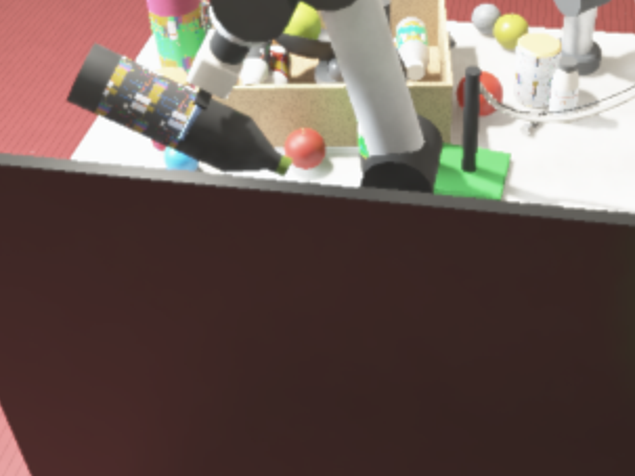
estimated depth of the can near (535, 68)	1.54 m
deeper object, the point at (506, 45) vs the point at (137, 126)	The point at (506, 45)
range to the bottle near (170, 114)	1.28 m
est. distance the point at (151, 156) to the point at (137, 126)	0.27 m
the bottle near (170, 114) → the point at (304, 114) length	0.29 m
